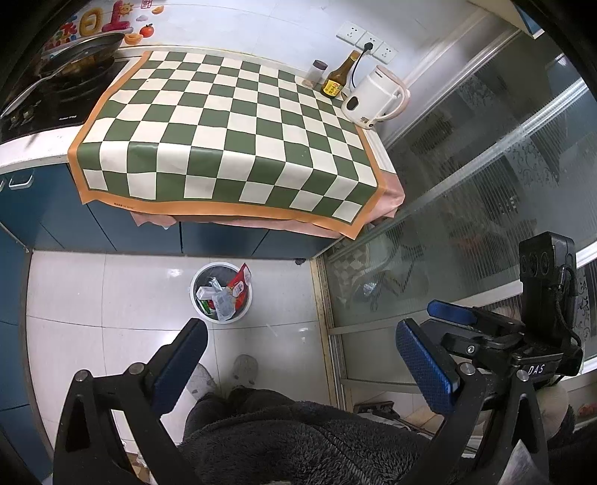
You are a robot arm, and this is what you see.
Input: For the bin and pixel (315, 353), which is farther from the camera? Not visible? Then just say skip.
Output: Pixel (315, 353)
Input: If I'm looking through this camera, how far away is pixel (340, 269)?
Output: Approximately 1306 mm
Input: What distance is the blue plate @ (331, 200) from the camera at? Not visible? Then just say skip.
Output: skip
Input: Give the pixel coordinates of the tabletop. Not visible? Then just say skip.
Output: (231, 126)
